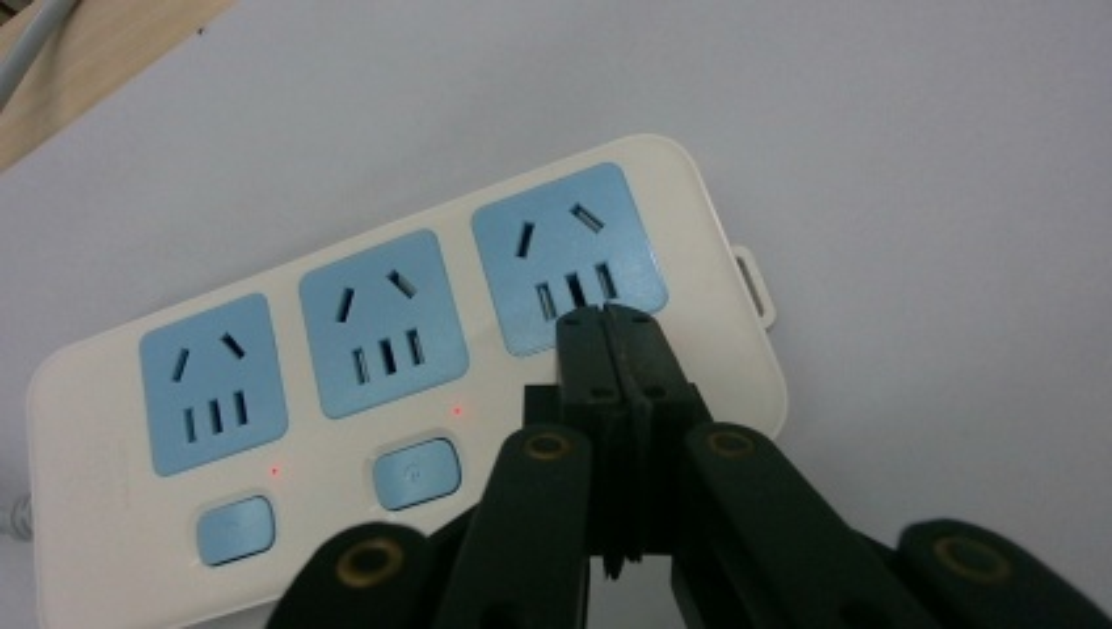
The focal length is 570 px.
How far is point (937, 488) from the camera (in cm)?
12.4
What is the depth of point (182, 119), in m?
0.185
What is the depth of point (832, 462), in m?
0.128
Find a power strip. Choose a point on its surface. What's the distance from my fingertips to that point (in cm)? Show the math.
Where the fingertips would meet: pixel (604, 352), depth ≈ 11.4 cm
Power strip: pixel (397, 381), depth ≈ 11.8 cm
Forward = object depth − fingertip depth = 11.8 − 11.4 = 0.4 cm
Right of the fingertips ≈ -4.3 cm
Down from the fingertips ≈ 0.6 cm
Straight-line distance = √(forward² + right² + down²) = √(0.4² + (-4.3)² + 0.6²) = 4.4 cm
